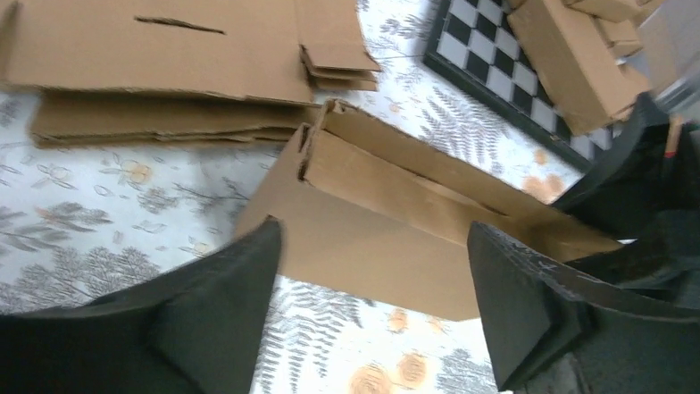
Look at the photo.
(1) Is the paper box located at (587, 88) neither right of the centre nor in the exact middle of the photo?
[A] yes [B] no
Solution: [B]
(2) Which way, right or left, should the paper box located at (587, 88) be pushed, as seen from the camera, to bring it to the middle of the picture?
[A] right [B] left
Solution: [B]
